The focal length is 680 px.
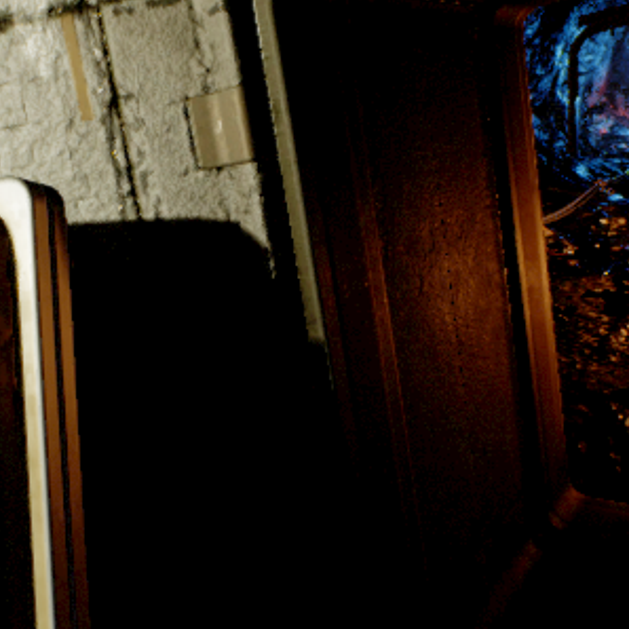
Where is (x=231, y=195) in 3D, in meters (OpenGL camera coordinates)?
(-0.23, 0.32, -1.77)

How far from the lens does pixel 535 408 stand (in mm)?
3189

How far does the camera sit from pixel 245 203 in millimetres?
1761

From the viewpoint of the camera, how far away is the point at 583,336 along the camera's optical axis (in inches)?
228

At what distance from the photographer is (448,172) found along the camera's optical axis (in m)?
2.62

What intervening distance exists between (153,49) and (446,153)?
1289 millimetres

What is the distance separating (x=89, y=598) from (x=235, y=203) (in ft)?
3.38

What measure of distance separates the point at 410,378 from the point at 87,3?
1543mm

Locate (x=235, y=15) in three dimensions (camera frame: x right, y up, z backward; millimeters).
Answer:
(-205, 752, -1655)

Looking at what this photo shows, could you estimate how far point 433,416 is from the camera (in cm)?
252

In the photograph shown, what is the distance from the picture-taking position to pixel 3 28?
1652 millimetres

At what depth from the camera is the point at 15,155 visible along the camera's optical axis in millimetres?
1724

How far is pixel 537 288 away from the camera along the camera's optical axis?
10.6 feet

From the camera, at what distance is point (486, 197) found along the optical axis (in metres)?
2.90

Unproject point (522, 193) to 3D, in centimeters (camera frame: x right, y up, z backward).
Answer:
(89, 54, -308)

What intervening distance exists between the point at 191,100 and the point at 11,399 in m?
0.88
